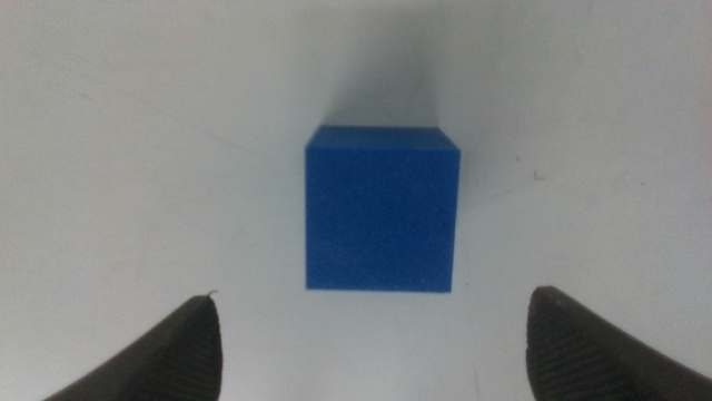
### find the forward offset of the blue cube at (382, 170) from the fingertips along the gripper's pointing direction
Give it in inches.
2.0 inches.

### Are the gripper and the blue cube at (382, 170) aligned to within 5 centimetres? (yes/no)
Yes.

